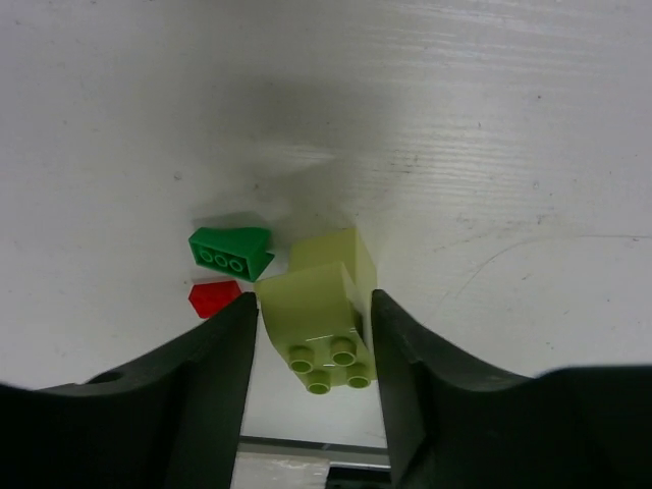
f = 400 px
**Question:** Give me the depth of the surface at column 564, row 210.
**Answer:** I'd estimate 0.171 metres.

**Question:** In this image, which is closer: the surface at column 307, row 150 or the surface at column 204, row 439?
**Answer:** It looks like the surface at column 204, row 439 is nearer.

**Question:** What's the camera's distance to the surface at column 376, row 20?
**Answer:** Maybe 0.126 metres.

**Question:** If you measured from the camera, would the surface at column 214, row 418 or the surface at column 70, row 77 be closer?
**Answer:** The surface at column 214, row 418 is nearer.

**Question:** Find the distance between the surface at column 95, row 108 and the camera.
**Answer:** The camera is 0.148 metres from the surface at column 95, row 108.

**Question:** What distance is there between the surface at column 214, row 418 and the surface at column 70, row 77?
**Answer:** I get 0.128 metres.

